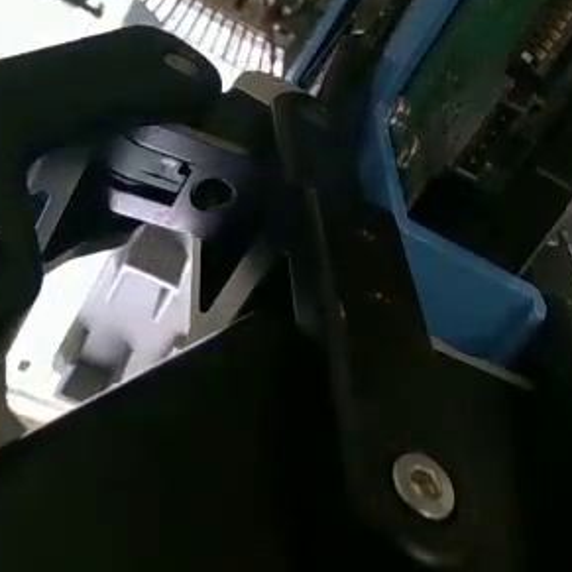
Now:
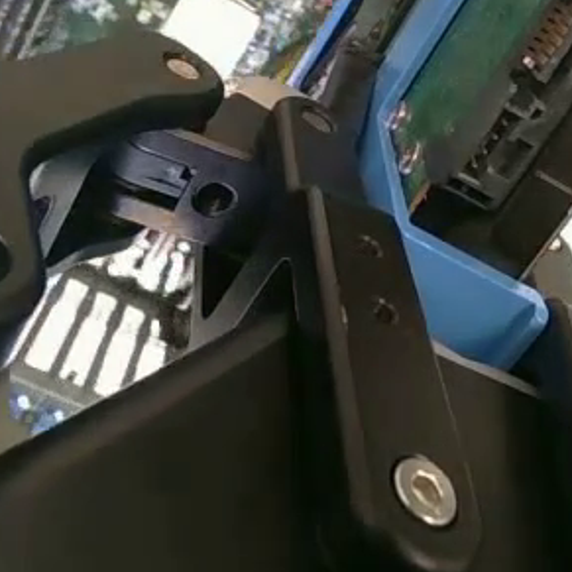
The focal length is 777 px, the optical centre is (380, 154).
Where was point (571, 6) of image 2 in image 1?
moved
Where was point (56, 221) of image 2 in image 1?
on the gripper
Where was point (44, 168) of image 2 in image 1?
on the gripper
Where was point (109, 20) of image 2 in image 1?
out of view
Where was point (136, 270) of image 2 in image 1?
hidden
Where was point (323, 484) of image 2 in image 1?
on the gripper
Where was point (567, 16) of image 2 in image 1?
moved
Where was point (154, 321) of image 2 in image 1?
hidden
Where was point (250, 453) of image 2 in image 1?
on the gripper
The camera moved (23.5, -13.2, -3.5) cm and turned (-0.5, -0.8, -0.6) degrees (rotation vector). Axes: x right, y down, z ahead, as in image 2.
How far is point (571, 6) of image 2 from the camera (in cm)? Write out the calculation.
In image 1: it moved, so can't triangulate
Depth by eye: about 10.8 cm
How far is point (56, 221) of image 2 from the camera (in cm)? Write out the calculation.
In image 1: it moves with the camera, so can't triangulate
Depth by eye: about 9.2 cm
